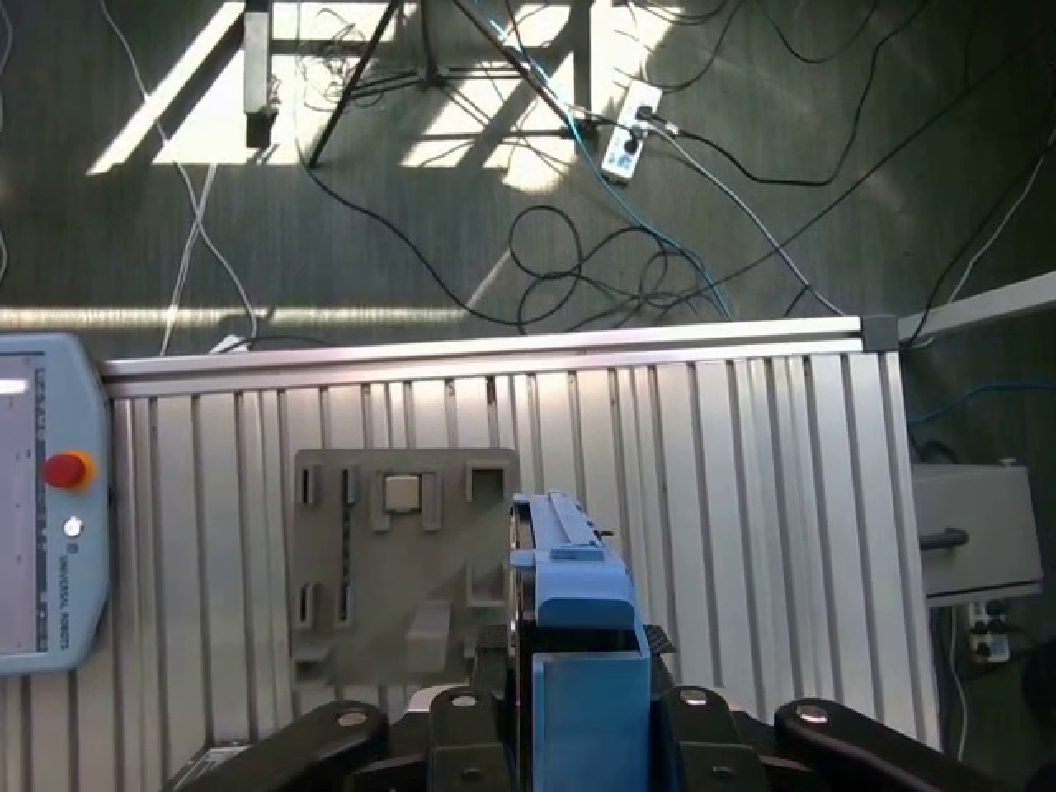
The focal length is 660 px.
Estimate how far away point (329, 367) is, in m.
0.627
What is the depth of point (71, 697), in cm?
58.9
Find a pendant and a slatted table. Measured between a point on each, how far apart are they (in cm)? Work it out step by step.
Pendant: pixel (50, 504), depth ≈ 56.6 cm
Slatted table: pixel (743, 497), depth ≈ 64.5 cm
Gap in the image plane ≈ 63.1 cm
Depth gap = 64.5 − 56.6 = 7.9 cm
Straight-line distance = √(gap in the image plane² + depth gap²) = √(63.1² + 7.9²) = 63.6 cm
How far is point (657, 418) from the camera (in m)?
0.647
